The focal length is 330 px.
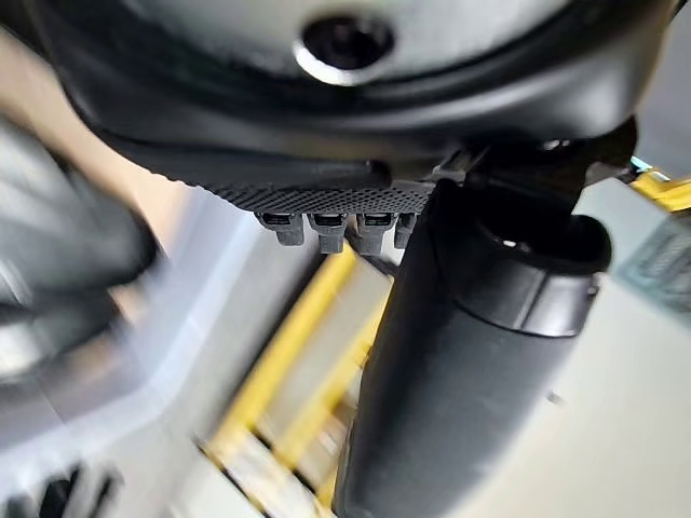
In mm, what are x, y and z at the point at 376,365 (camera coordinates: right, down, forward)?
(3, 22, 80)

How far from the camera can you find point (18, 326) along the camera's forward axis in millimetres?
286

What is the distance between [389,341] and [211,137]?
0.054 m

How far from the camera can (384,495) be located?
3.58 inches

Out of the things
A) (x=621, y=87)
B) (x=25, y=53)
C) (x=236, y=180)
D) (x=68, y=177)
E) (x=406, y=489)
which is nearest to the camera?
(x=621, y=87)

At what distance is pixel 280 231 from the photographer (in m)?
0.150

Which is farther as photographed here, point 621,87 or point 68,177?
point 68,177

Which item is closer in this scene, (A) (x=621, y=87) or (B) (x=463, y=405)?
(A) (x=621, y=87)

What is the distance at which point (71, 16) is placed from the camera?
1.66 inches

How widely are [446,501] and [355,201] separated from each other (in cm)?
8.9

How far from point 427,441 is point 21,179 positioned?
297 mm

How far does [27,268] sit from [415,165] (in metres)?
0.332

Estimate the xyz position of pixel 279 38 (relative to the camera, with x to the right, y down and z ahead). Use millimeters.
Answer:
(-11, -31, 43)

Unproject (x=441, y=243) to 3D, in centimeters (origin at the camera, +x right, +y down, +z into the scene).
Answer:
(1.5, -0.6, 6.1)

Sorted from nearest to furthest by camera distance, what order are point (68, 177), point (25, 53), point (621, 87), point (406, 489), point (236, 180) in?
point (621, 87)
point (236, 180)
point (406, 489)
point (25, 53)
point (68, 177)

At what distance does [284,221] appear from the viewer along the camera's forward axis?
13.8cm

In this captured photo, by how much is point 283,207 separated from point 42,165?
23.7 centimetres

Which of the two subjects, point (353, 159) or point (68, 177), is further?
point (68, 177)

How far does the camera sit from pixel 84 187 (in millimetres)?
259

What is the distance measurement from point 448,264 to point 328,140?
3.0 centimetres

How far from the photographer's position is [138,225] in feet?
1.042

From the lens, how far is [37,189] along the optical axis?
0.226m

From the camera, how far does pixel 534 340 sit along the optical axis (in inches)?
2.40
